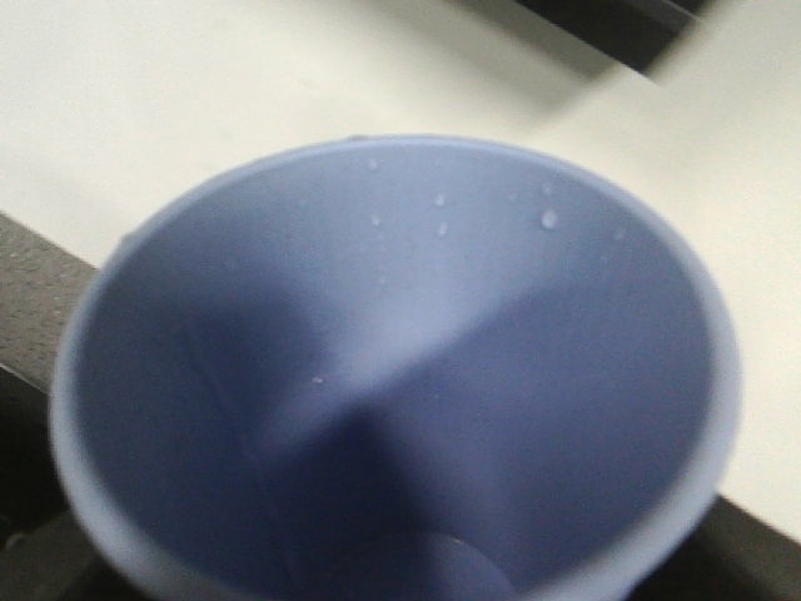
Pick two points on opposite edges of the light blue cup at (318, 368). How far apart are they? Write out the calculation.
Actual size ≈ 8.1 cm
Opposite edges: (56, 368), (739, 368)
Size in the image = 739 - 56 = 683 px
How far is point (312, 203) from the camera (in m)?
0.107
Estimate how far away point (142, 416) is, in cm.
8.7
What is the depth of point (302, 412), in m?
0.129
